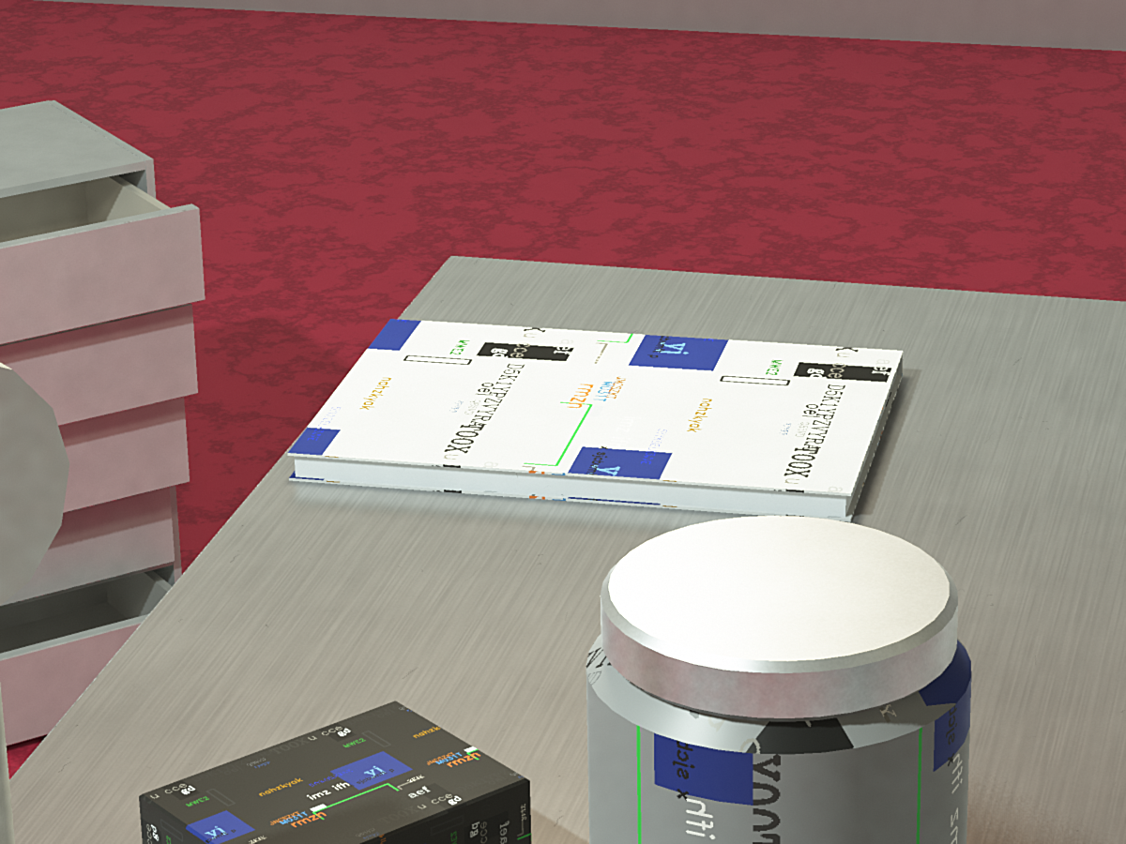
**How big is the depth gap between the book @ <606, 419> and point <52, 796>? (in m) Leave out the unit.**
0.23

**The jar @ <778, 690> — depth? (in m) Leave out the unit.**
0.73

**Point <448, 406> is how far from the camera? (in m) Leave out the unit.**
1.23

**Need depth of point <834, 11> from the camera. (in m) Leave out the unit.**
4.71

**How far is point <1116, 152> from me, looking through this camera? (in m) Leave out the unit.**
4.22

